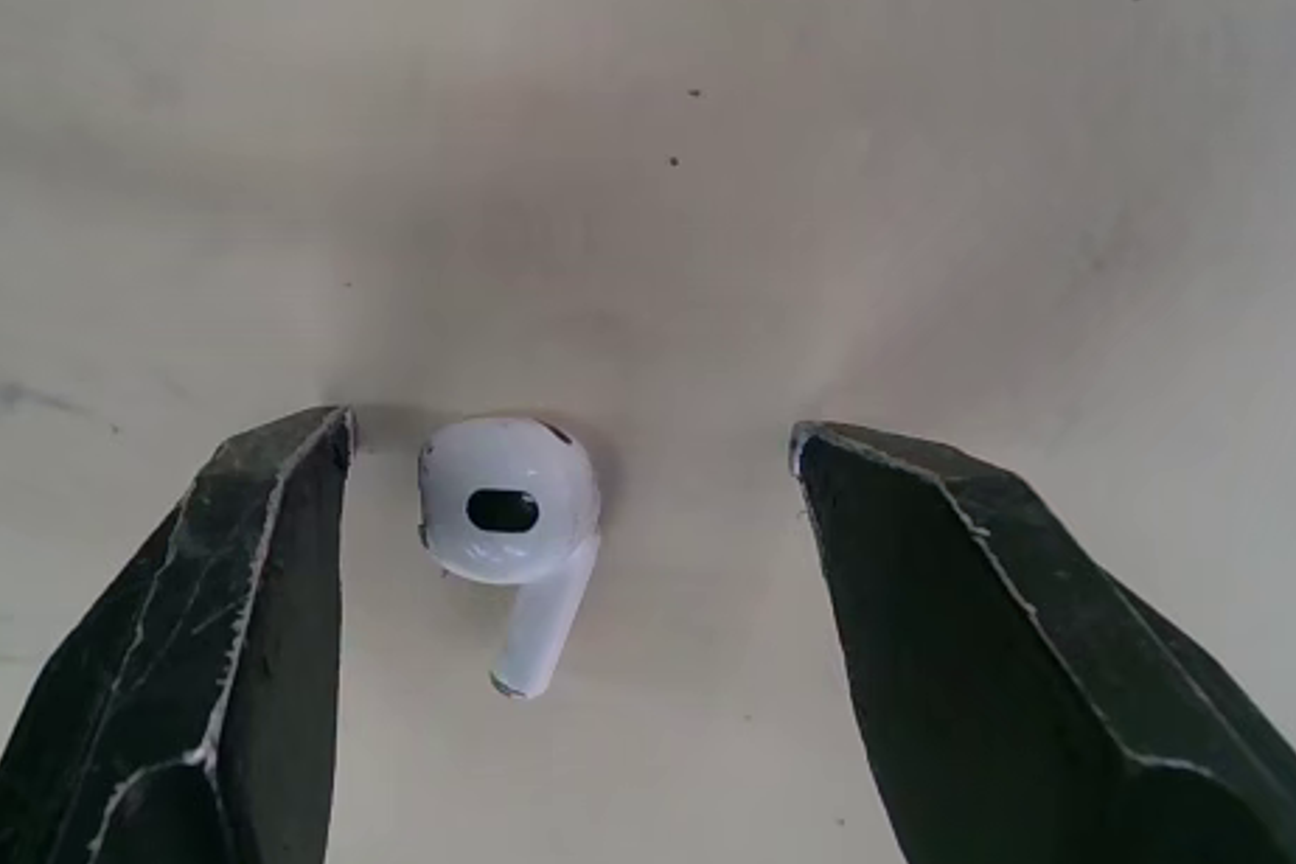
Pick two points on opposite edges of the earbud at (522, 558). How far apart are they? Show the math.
True span ≈ 1.5 cm
Edge pixels: (439, 558), (593, 558)
Apparent span = 593 - 439 = 154 px
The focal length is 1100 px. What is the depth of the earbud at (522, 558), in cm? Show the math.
Distance from the camera = focal length * true span / apparent span = 1100 * 1.5 / 154 = 10.7 cm
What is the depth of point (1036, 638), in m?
0.07
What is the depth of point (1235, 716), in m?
0.06
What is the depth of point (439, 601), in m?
0.11
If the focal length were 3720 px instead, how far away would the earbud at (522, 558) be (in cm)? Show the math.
Distance from the camera = focal length * true span / apparent span = 3720 * 1.5 / 154 = 36.2 cm
